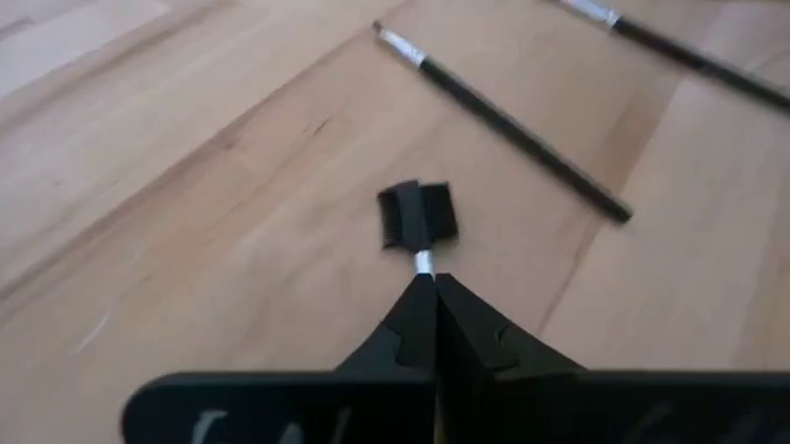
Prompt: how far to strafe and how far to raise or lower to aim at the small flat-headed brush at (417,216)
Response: Shift it 0.4 cm left and 1.4 cm up.

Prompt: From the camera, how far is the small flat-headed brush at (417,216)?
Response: About 13.0 cm from the camera.

